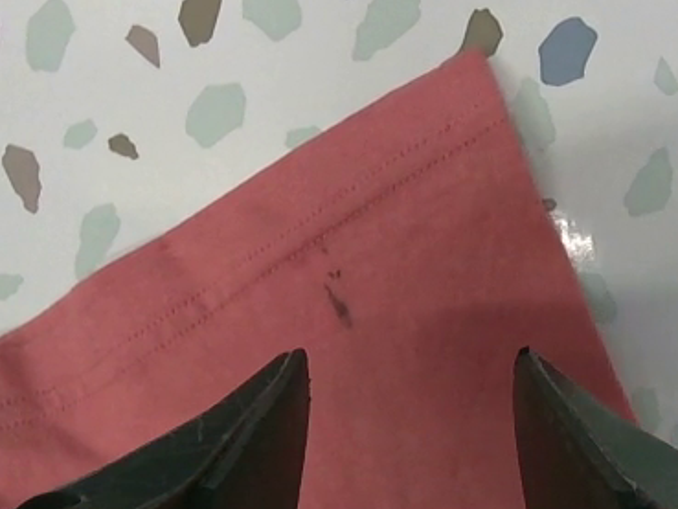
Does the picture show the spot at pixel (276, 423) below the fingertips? Yes
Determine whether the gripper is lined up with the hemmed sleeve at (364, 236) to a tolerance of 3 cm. Yes
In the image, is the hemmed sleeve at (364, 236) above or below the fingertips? Above
